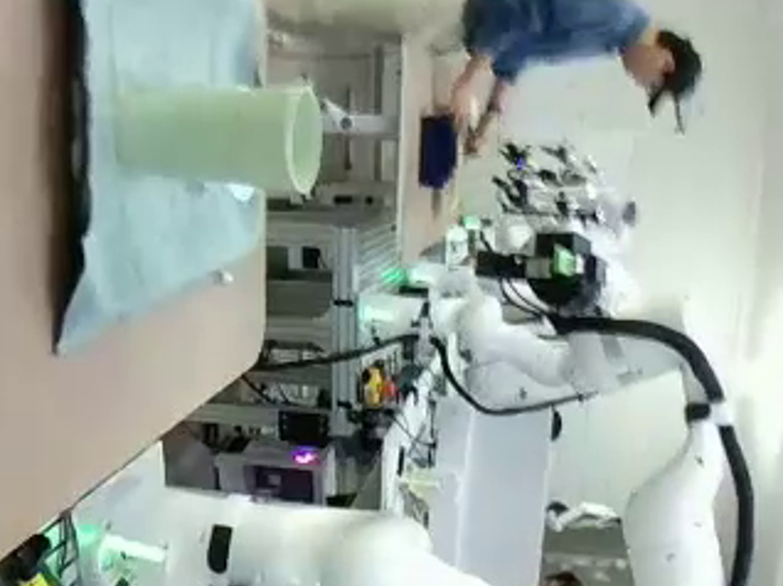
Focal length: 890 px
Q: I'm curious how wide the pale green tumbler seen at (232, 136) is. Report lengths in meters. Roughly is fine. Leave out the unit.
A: 0.07
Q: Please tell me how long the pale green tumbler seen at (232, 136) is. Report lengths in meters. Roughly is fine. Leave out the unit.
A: 0.17
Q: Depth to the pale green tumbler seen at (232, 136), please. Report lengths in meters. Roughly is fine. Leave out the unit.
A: 0.68
